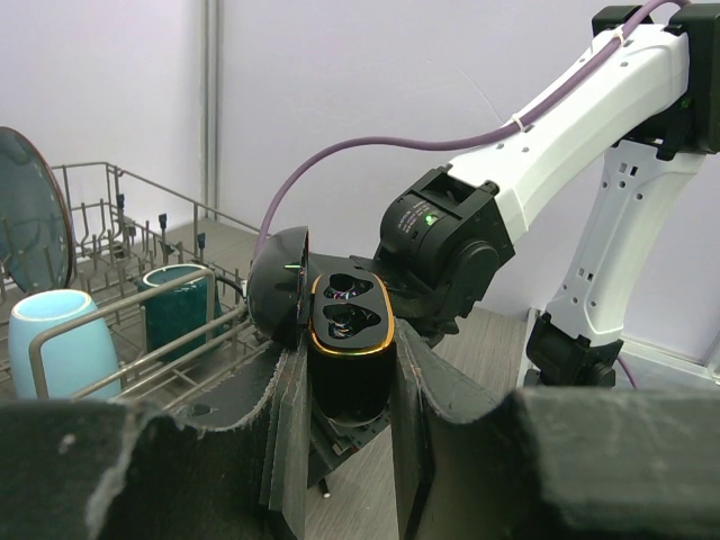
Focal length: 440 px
Checking: how far is the spot at pixel (333, 370) from my camera right now? (in centimetres) Tell me briefly. Roughly 11.6cm from the viewpoint.
How far from the camera would you say the spot at pixel (28, 71) is? (in centimetres) Tell me briefly. Looks like 60.5cm.
Now determine: the spot at pixel (440, 520) or the spot at pixel (280, 224), which is farther from the camera? Answer in a sentence. The spot at pixel (280, 224) lies farther out.
